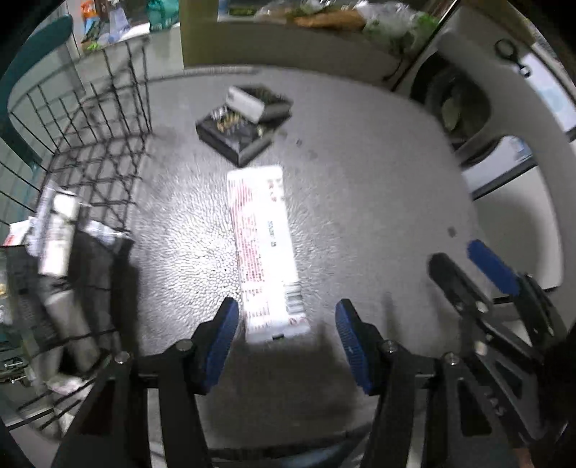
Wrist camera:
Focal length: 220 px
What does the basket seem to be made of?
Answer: It seems to be made of dark metal wire.
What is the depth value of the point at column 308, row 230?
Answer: The point at column 308, row 230 sits about 18.8 centimetres away.
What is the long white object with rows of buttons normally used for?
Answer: It looks like a remote control, normally used to operate a device such as a TV from a distance.
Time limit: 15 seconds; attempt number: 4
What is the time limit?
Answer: 15 seconds
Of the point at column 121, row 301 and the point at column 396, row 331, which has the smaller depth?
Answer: The point at column 121, row 301 sits closer.
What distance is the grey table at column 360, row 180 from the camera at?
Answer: It's roughly 21.4 centimetres from the lens.
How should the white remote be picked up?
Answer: Grip its sides gently, avoiding the buttons.
